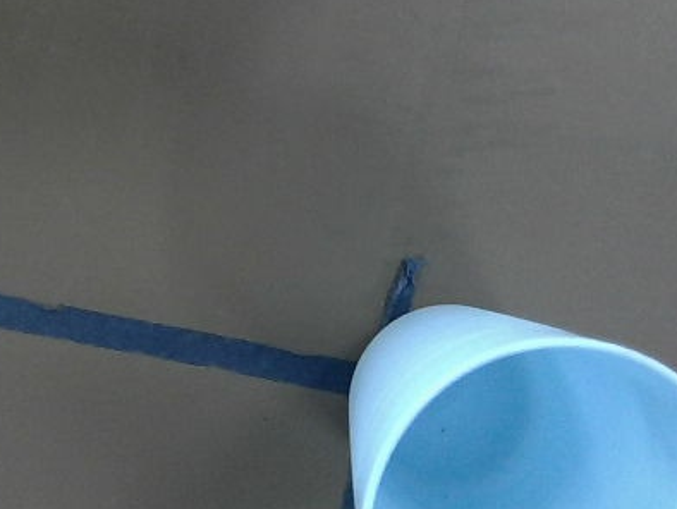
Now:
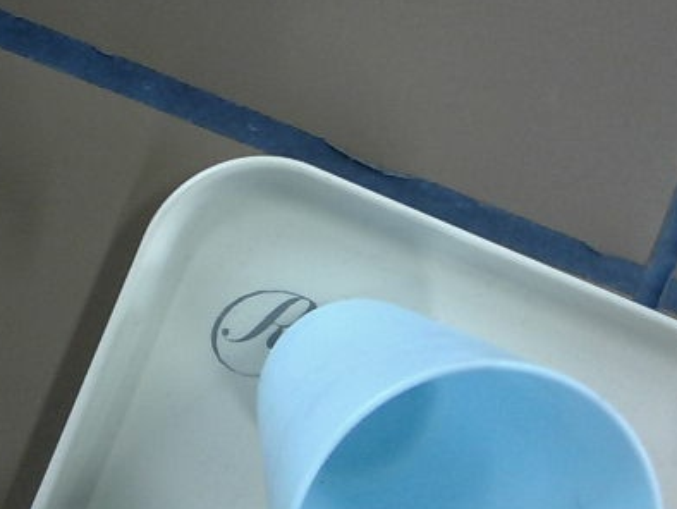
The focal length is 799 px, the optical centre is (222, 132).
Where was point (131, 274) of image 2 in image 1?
out of view
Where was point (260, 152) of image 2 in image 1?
out of view
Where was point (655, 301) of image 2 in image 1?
out of view
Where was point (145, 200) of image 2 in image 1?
out of view
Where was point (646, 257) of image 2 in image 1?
out of view
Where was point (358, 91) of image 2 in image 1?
out of view
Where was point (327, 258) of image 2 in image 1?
out of view
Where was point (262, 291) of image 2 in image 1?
out of view
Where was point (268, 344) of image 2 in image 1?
out of view
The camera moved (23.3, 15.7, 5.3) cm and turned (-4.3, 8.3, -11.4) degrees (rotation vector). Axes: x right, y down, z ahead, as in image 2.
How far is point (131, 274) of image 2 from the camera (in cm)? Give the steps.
Match in image 1: out of view, so can't triangulate
Depth by eye ~ 21.5 cm
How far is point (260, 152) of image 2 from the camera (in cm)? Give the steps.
Match in image 1: out of view, so can't triangulate
Depth by eye ~ 22.5 cm
